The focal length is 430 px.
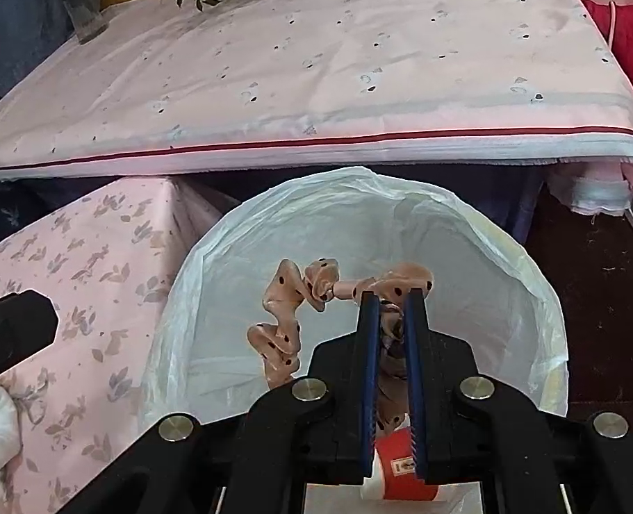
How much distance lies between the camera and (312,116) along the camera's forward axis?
0.34 m

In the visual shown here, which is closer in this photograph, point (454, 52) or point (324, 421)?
point (324, 421)

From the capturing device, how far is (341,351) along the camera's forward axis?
9.9cm

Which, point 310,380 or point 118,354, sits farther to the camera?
point 118,354

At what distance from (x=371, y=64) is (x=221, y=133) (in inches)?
6.08

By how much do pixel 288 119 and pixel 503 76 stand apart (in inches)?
7.16

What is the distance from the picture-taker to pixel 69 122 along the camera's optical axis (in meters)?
0.53

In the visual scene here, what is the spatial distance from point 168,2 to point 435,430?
1.10 meters

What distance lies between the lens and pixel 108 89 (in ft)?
1.90

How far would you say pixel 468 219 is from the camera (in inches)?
9.87

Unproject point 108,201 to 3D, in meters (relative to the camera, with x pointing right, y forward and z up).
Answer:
(-0.239, 0.446, 0.055)

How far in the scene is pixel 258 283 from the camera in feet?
1.11

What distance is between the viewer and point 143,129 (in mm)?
429

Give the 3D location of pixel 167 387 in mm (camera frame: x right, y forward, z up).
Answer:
(-96, 255, -84)

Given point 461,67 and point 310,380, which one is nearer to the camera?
point 310,380

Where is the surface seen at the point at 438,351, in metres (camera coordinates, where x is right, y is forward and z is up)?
(0.027, 0.095, -0.022)

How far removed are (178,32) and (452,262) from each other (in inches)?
25.01

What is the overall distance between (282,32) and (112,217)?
30.9 centimetres

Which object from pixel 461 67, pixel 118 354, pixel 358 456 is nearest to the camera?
pixel 358 456

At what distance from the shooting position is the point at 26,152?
1.779 feet

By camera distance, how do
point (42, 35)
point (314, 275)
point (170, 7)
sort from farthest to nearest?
1. point (42, 35)
2. point (170, 7)
3. point (314, 275)

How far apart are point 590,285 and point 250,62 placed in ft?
1.68

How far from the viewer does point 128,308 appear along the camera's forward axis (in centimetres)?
32.5
